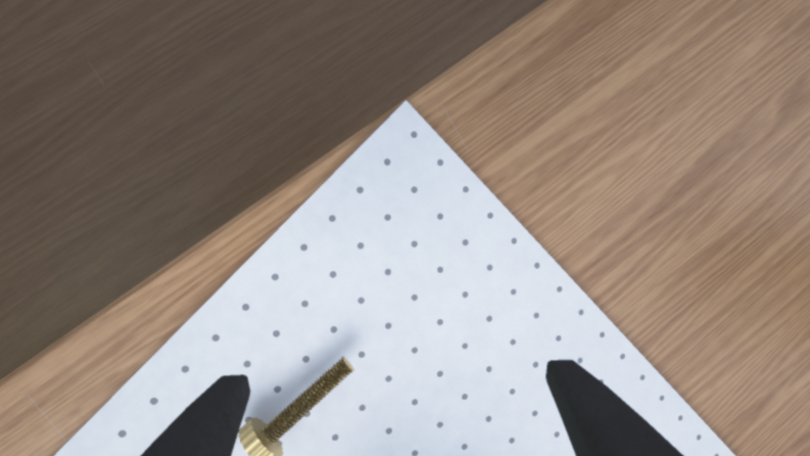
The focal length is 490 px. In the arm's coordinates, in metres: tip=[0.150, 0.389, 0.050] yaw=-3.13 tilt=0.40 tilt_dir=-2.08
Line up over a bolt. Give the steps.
Bolt: pixel (269, 436)
Spot straight below the gripper: (361, 314)
Gap right in the picture ≈ -0.039 m
Gap up in the picture ≈ -0.042 m
Picture right, in the arm's axes = (cos(yaw), sin(yaw)) = (cos(-3.13), sin(-3.13)) = (-1.000, -0.012)
Picture up, in the arm's axes = (-sin(yaw), cos(yaw)) = (0.012, -1.000)
Move = gap right × picture right + gap up × picture up = -0.039 × (-1.000, -0.012) + (-0.042) × (0.012, -1.000) = (0.038, 0.042) m
Target = tip + move = (0.150, 0.389) + (0.038, 0.042) = (0.188, 0.431) m
Length of the move = √(0.038² + 0.042²) = 0.057 m
Lined up already (within 0.02 m)? 0.057 ≥ 0.02, so no
